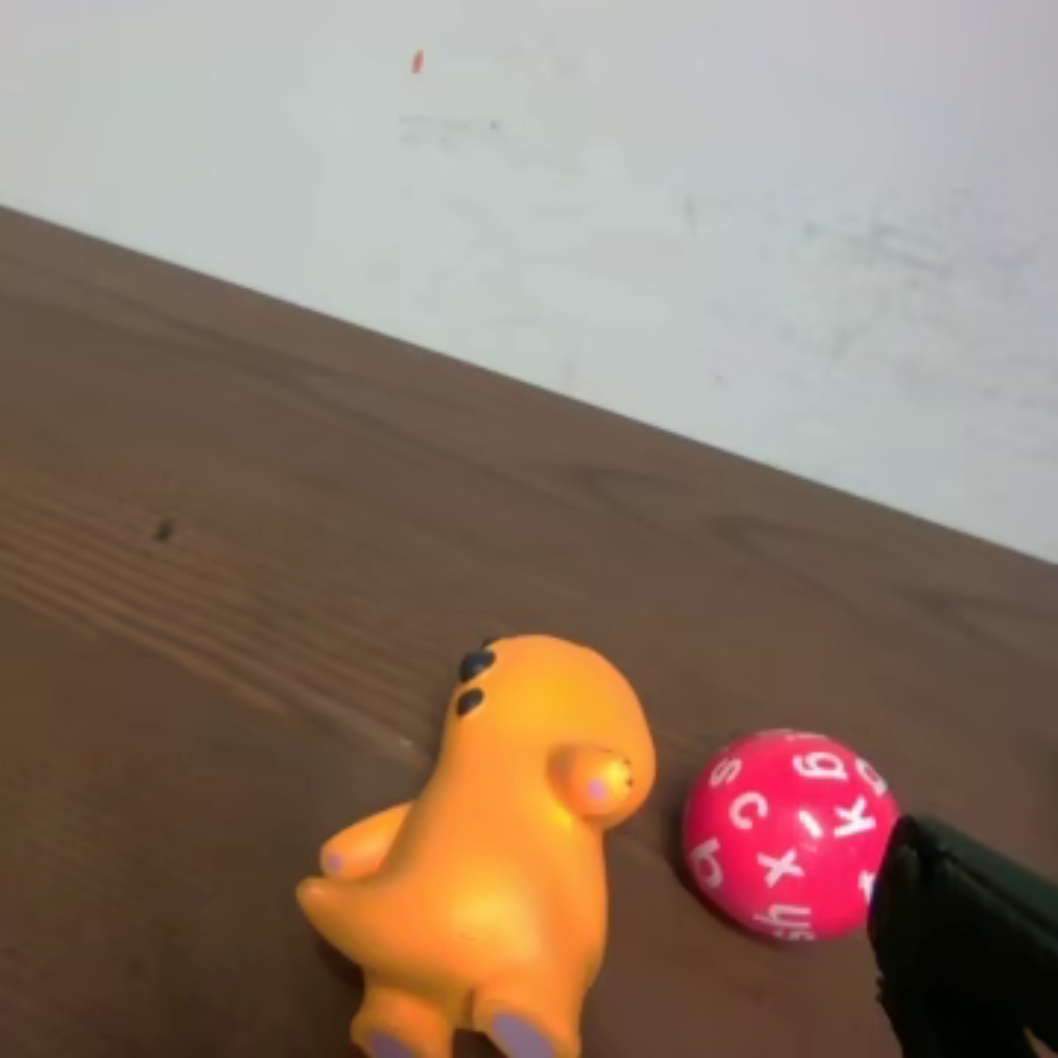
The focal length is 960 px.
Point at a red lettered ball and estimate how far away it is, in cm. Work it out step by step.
Pixel: (794, 812)
Opposite edges: (754, 931), (815, 735)
Apparent size = sqrt((815 - 754)**2 + (931 - 735)**2) = 205 px
Physical size ~ 6.2 cm
Depth = focal length * physical size / apparent size = 960 * 6.2 / 205 = 29.0 cm
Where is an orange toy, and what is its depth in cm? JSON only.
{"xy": [462, 894], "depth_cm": 22.1}
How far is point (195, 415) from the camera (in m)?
0.497
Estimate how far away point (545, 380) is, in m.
0.617
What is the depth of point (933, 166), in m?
0.495
